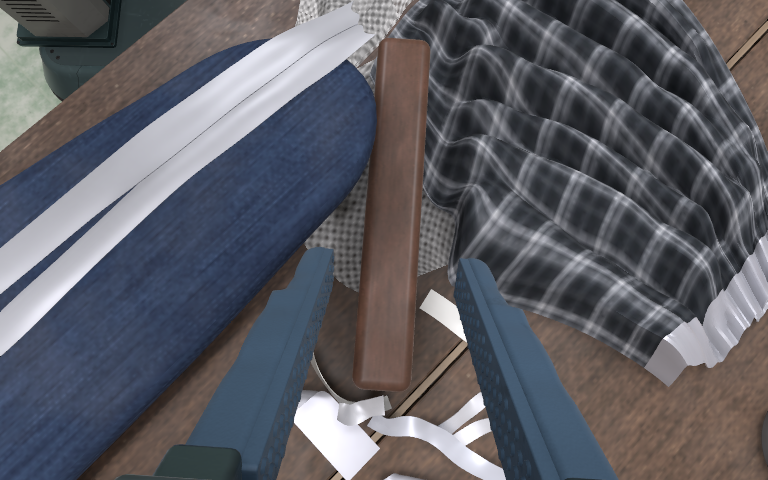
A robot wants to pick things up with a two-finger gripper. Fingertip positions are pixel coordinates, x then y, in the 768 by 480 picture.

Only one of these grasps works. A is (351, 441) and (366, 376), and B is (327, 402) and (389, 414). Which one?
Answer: A

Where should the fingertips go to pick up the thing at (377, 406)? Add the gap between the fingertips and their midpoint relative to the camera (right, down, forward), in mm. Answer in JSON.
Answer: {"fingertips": [[352, 442], [363, 376]], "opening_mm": 43, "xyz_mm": [-17, 115, 284]}

